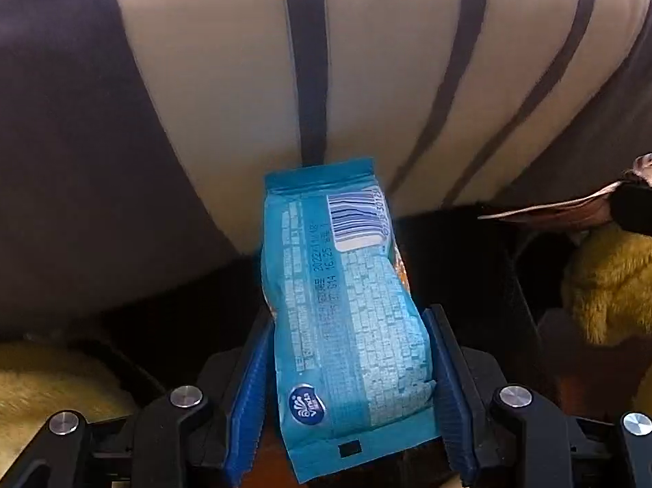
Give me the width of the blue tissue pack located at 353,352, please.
3.6 cm
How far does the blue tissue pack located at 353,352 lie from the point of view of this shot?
9.7 cm
